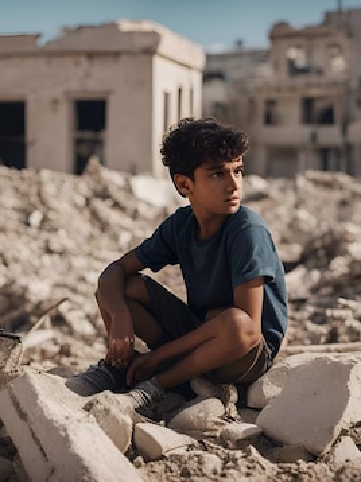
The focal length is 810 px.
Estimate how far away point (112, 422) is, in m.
2.793
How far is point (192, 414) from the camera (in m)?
3.061
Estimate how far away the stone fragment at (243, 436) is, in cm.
295.3
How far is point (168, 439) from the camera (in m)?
2.826
